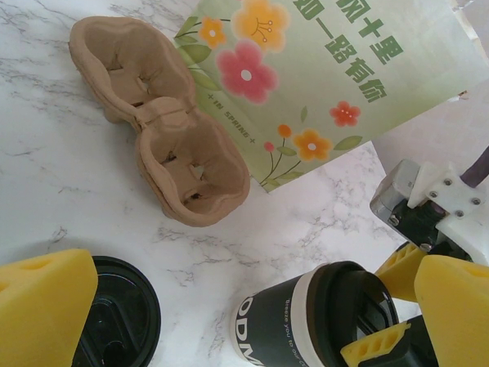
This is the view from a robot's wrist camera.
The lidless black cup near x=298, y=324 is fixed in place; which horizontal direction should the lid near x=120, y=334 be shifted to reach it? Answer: right
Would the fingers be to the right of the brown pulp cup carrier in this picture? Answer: yes
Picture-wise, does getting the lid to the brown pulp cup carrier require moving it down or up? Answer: up
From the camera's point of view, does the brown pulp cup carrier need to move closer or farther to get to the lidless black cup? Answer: closer
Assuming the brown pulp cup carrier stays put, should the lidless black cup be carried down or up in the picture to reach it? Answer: up
